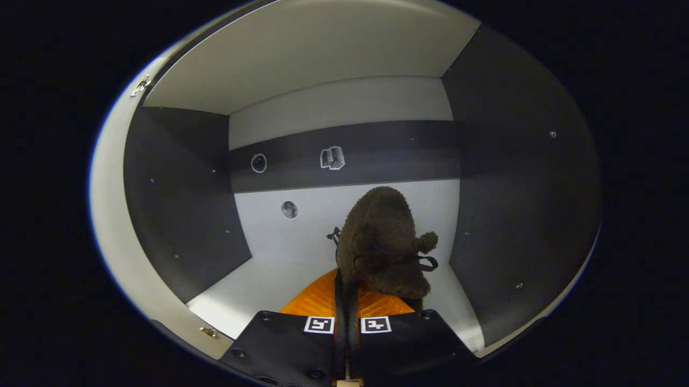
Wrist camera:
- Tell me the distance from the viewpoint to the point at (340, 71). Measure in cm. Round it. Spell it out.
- twenty-three centimetres
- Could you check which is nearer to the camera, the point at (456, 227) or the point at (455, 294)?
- the point at (455, 294)
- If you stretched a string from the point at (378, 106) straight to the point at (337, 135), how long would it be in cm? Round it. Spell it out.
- ten centimetres
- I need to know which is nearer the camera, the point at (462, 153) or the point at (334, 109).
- the point at (462, 153)
